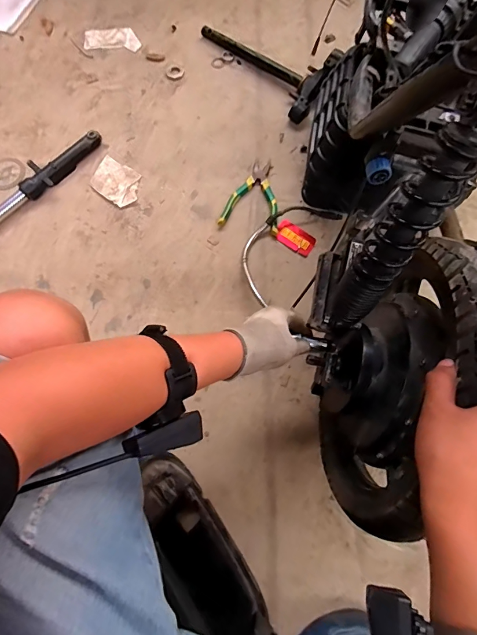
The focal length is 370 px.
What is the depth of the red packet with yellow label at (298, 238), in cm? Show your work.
Opposite edges: (277, 226), (312, 250)
Real size parallel to the image plane ≈ 9.3 cm
Apparent size = √((312 − 277)² + (250 − 226)²) = 42 px
Depth = focal length × real size / apparent size = 370 × 9.3 / 42 = 81.9 cm
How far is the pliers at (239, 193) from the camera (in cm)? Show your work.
Opposite edges: (271, 165), (271, 232)
Real size parallel to the image plane ≈ 15.0 cm
Apparent size = 232 − 165 = 67 px
Depth = focal length × real size / apparent size = 370 × 15.0 / 67 = 82.8 cm
